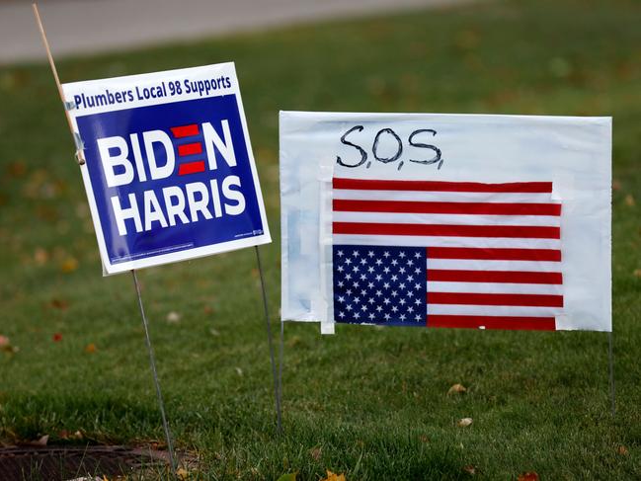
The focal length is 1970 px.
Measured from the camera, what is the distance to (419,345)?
11.8 metres

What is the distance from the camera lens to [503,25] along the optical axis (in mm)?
32219

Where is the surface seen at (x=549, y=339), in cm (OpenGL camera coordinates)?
(134, -58, -1154)

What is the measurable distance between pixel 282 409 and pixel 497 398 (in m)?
1.12

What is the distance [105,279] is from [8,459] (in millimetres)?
8200

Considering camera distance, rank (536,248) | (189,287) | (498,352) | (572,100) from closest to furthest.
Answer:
(536,248) → (498,352) → (189,287) → (572,100)

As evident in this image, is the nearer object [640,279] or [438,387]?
[438,387]

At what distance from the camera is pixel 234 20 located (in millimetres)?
35000

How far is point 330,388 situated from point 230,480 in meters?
2.75

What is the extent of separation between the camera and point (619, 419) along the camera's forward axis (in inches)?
365

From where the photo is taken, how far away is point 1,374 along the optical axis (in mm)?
12468

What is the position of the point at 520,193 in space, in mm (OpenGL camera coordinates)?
(936, 221, -9180)

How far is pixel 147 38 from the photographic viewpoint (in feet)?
104

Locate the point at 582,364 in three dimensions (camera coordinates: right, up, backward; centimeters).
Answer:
(143, -68, -1072)

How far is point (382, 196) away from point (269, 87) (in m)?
17.5

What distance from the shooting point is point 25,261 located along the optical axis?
763 inches

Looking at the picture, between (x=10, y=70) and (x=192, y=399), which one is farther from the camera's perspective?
(x=10, y=70)

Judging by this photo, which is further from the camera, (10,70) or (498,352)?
(10,70)

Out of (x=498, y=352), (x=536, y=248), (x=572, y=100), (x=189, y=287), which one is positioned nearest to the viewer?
(x=536, y=248)

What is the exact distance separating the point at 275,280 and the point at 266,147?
8.92m

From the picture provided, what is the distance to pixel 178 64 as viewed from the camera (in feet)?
90.1

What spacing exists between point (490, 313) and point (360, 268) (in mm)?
652

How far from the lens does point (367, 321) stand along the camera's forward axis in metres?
9.43
